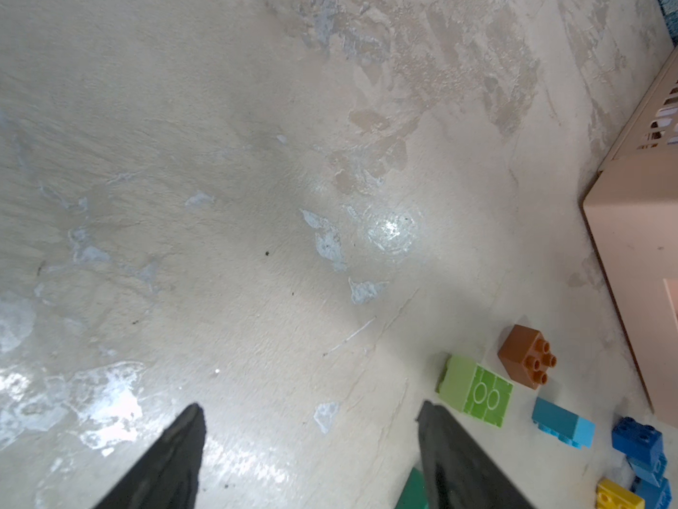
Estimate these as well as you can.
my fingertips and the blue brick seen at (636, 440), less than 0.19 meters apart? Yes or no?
No.

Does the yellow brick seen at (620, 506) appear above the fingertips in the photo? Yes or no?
No.

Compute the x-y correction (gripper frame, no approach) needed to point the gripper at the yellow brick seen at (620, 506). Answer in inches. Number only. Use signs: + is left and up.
-12, -11

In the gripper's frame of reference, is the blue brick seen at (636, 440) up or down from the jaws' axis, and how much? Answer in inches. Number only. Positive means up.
-9

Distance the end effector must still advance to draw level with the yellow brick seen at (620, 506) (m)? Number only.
0.11

